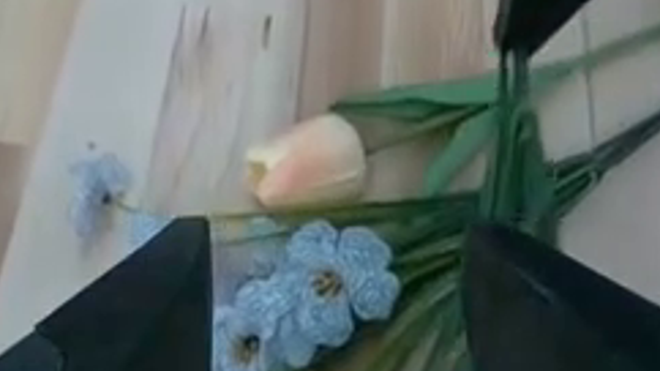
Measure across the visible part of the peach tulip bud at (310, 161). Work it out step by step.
Actual size ≈ 4.3 cm
Endpoints: (250, 169), (363, 155)
Size in pixels = √((363 - 250)² + (169 - 155)²) = 114 px
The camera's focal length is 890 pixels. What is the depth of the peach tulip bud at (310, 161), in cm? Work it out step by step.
Depth = focal length · actual size / size in pixels = 890 · 4.3 / 114 = 33.6 cm
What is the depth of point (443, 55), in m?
0.381
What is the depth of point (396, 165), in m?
0.350
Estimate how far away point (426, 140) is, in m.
0.357
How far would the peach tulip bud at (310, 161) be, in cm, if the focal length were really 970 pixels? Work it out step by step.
Depth = focal length · actual size / size in pixels = 970 · 4.3 / 114 = 36.6 cm
